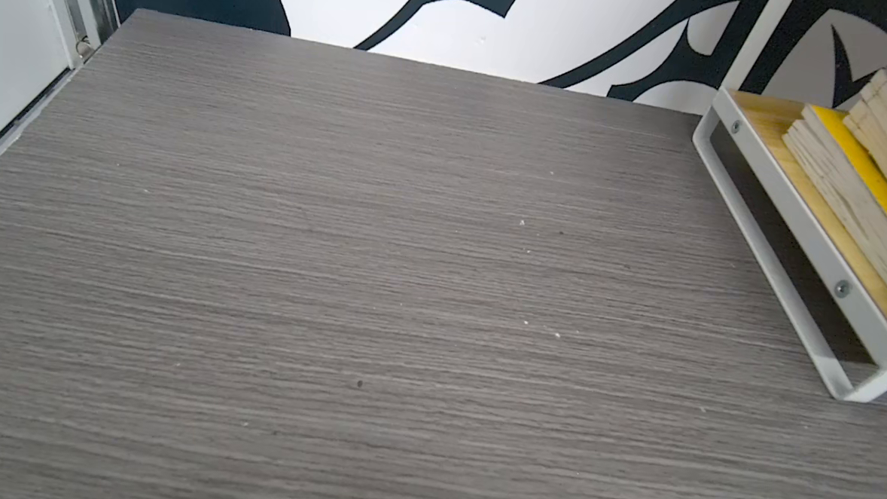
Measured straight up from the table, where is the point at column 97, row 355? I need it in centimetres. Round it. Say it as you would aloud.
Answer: Zero centimetres
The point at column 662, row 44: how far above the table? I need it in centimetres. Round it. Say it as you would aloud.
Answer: Three centimetres
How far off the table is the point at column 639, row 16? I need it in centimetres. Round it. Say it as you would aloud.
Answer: Four centimetres
